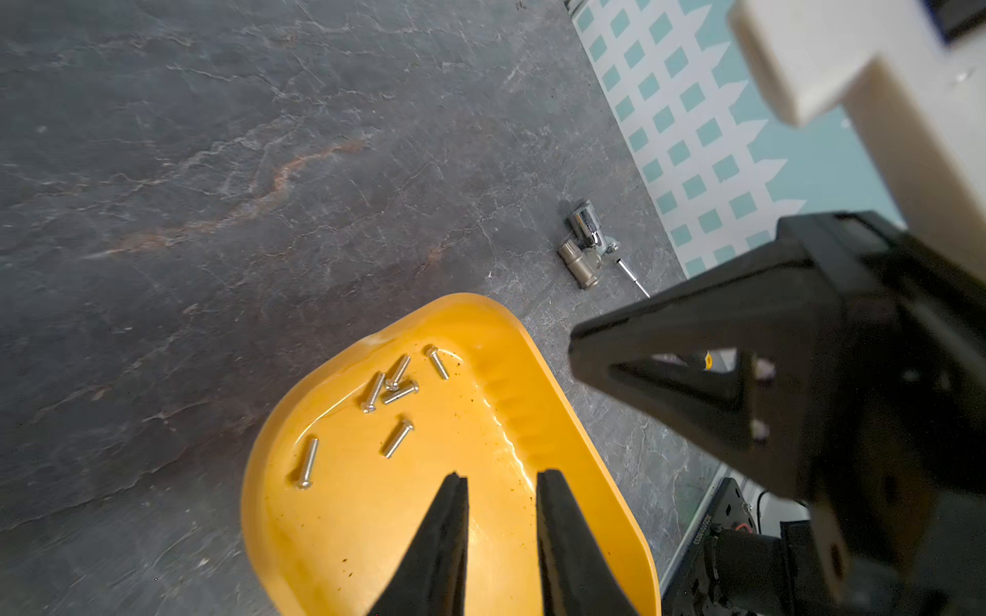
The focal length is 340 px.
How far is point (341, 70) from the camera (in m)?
0.282
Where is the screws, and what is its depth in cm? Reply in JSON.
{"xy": [402, 395], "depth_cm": 22.6}
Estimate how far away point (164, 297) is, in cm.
17.8
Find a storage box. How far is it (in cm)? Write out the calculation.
Location: (373, 532)
Edge pixels: (250, 454), (599, 454)
Size in the image = 599 - 250 = 349 px
Physical size ~ 19.2 cm
Depth = focal length * physical size / size in the image = 340 * 19.2 / 349 = 18.7 cm
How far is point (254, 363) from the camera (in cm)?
19.2
